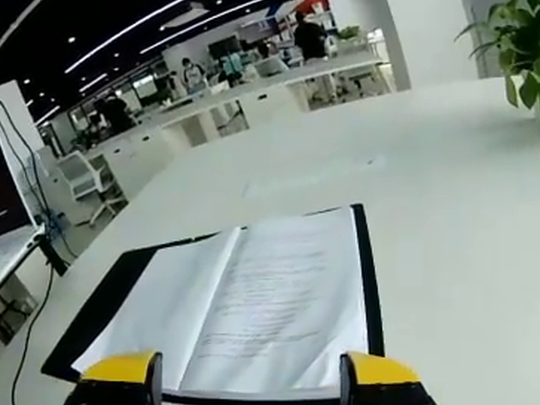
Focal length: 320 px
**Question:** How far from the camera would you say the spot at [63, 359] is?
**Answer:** 0.361 metres

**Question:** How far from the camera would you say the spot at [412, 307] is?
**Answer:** 0.284 metres

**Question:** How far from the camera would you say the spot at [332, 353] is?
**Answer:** 0.256 metres

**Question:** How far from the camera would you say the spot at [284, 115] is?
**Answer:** 2.483 metres

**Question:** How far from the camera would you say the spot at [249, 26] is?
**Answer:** 4.692 metres

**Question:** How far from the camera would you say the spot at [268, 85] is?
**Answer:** 2.497 metres

